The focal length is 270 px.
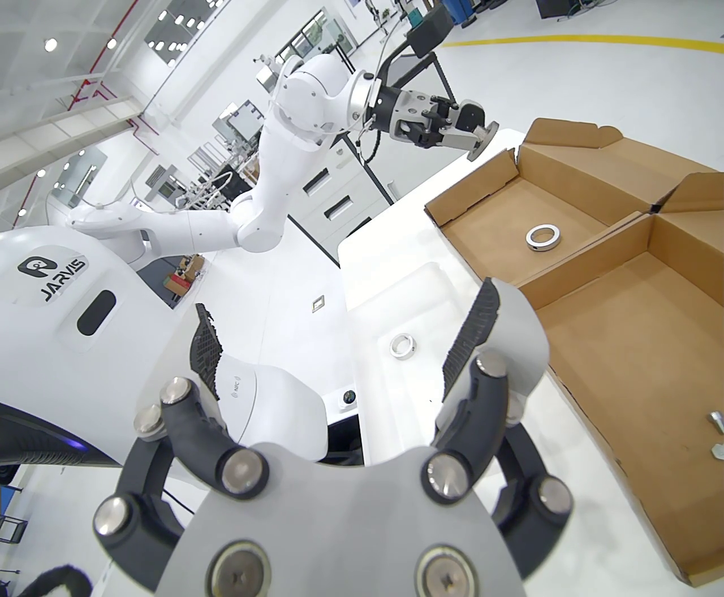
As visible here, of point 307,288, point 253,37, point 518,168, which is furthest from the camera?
point 253,37

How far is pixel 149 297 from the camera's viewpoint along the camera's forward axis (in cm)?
40.7

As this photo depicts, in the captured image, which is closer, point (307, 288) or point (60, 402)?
point (60, 402)

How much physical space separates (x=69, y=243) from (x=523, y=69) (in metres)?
3.426

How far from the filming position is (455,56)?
363.2cm

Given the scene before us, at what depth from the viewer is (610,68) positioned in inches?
62.84

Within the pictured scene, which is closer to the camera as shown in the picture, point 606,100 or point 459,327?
point 459,327

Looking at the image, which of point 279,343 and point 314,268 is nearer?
point 279,343

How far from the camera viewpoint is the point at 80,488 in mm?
2681

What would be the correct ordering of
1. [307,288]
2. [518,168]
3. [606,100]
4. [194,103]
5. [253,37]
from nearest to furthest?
[518,168] < [606,100] < [307,288] < [253,37] < [194,103]

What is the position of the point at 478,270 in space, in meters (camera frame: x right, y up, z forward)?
(0.249, 0.033, 0.502)

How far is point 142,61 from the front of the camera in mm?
4876

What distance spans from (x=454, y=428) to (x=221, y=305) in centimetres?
425.1

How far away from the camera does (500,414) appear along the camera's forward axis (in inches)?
2.54

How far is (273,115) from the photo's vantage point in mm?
408

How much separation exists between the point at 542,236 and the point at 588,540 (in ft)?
1.380

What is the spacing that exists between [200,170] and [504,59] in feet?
17.805

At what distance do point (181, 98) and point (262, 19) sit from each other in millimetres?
2159

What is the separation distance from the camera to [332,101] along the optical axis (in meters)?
0.367

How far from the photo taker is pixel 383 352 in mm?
535

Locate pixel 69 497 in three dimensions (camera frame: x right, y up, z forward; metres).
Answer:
(-3.087, -2.353, 2.750)

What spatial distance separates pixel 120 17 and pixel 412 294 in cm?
702.6

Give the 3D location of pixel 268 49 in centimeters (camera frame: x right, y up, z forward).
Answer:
(-142.7, 445.2, 485.9)
